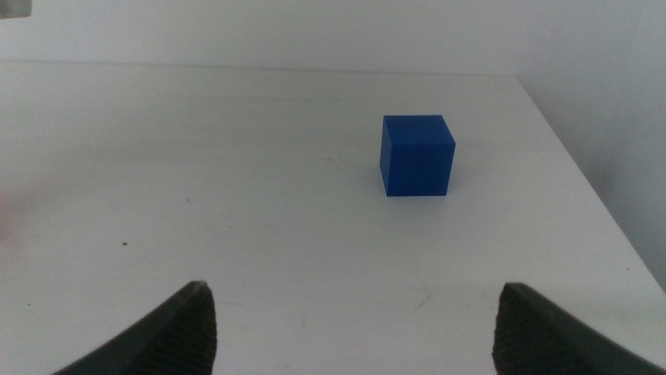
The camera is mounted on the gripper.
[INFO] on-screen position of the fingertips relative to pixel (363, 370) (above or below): above
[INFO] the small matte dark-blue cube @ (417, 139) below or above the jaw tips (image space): above
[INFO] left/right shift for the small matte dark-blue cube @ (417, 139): right by 6.1 cm
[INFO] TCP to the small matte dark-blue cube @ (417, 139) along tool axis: 26.7 cm
